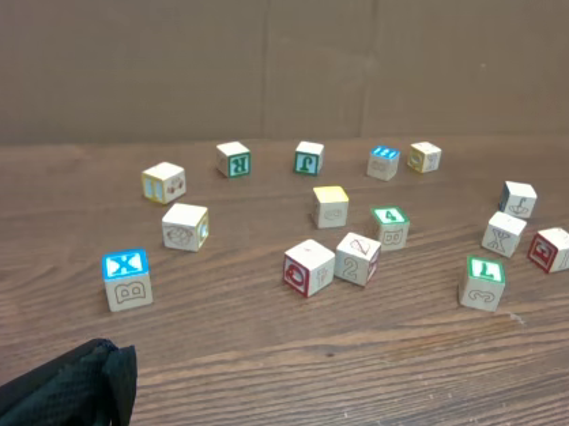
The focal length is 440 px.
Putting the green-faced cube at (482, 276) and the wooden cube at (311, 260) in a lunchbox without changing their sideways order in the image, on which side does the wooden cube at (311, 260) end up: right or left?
left
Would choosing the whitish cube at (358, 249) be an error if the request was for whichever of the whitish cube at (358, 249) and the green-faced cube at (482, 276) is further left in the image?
no
